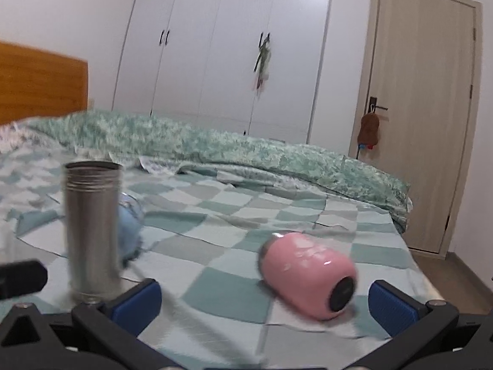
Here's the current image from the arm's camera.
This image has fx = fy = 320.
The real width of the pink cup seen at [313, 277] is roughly 7.5 cm.
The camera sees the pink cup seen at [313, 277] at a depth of 31.6 cm.
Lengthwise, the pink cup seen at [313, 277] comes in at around 11.8 cm.
